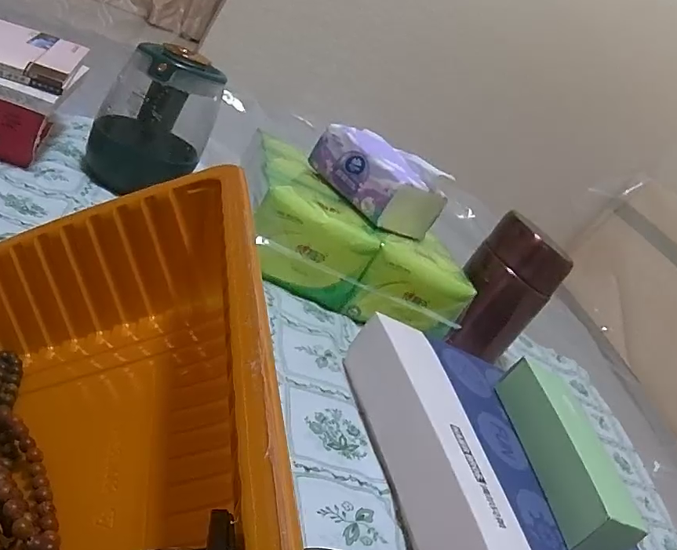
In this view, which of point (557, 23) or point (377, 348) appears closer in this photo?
point (377, 348)

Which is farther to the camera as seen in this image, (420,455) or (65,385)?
(420,455)

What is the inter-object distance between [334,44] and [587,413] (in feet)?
3.292

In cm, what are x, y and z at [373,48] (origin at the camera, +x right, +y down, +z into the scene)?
(10.3, -56.8, 139.1)

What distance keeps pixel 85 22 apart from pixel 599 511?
1.631 m

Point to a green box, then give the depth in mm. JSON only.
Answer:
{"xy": [572, 456], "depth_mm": 438}

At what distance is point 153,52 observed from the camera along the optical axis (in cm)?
54.7

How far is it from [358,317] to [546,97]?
3.917ft

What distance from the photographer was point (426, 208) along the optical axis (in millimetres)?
648

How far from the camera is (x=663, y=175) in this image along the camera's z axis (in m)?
1.599

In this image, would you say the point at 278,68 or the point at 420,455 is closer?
the point at 420,455

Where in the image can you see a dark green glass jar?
(158,118)

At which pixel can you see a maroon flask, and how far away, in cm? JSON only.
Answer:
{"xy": [511, 282], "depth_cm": 69.9}

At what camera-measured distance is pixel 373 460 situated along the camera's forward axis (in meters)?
0.428

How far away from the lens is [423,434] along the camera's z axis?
16.42 inches

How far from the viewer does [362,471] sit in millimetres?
410

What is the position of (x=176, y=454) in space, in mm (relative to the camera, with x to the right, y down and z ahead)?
(-64, 70, 217)

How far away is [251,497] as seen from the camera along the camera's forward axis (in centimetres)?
11.1

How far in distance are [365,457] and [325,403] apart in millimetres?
55

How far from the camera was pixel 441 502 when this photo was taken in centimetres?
37.4
